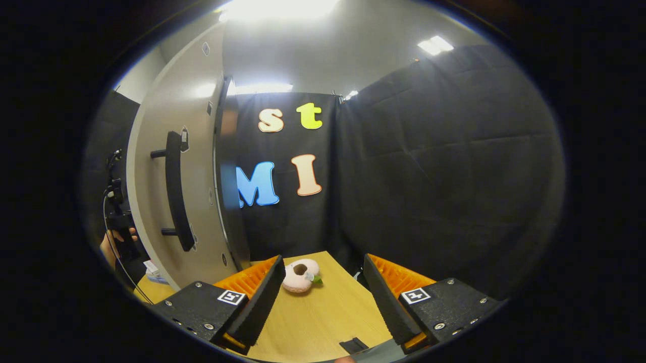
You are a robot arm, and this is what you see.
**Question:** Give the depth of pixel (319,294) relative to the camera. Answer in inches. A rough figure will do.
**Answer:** 19 in or so.

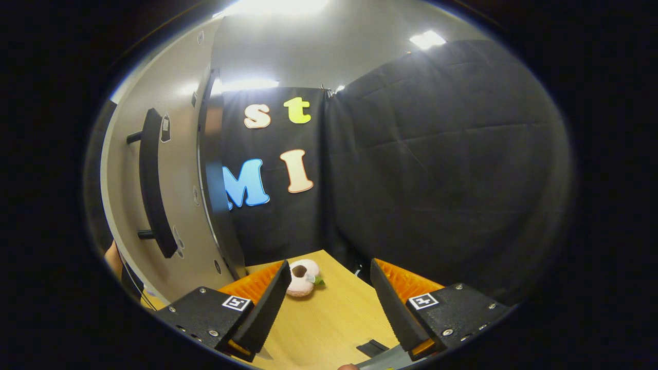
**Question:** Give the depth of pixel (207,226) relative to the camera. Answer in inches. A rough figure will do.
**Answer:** 11 in or so.

